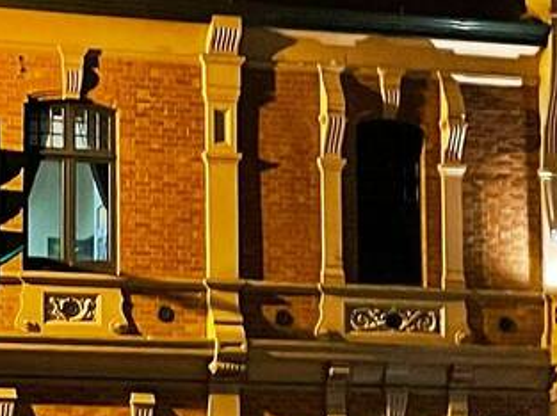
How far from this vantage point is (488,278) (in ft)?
90.1

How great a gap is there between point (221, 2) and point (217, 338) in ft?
13.9

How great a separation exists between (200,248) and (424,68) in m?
3.88

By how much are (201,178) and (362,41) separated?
2.84m

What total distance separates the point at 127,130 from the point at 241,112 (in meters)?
1.50

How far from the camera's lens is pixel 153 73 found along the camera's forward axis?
2636cm

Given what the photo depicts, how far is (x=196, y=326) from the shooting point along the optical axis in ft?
85.4

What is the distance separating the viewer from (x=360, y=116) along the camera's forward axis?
27.2 metres

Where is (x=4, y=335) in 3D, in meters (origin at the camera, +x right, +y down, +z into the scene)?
(-3.25, 1.51, 25.01)

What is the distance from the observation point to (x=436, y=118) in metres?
27.5

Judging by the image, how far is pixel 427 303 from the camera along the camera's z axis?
27016 millimetres

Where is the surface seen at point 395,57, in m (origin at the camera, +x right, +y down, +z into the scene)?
(1.50, -1.92, 27.40)

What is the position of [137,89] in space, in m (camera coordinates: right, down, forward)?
(-1.74, -1.47, 26.26)

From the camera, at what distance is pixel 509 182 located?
27802mm

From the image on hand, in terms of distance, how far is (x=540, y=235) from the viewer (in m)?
27.7

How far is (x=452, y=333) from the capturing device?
88.8ft

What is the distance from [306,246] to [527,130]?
3471 millimetres

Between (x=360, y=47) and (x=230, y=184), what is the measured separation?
2.60m
